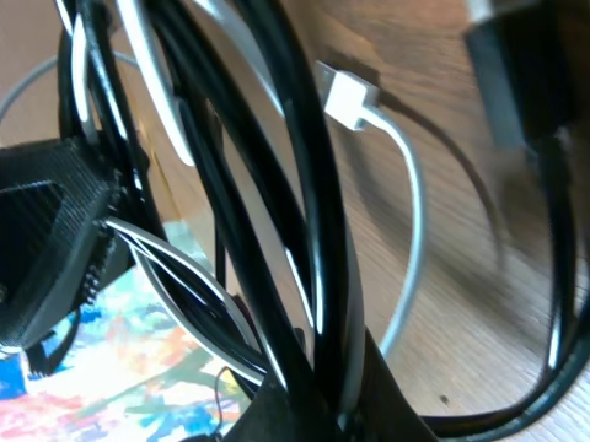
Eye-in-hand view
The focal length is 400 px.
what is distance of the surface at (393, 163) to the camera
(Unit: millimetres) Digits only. 116
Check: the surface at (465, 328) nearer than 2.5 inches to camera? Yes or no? no
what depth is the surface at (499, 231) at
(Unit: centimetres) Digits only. 9.0
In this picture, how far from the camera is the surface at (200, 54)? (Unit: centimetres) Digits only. 7.4
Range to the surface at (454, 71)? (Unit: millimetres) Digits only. 83
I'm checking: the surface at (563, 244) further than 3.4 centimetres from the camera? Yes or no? yes
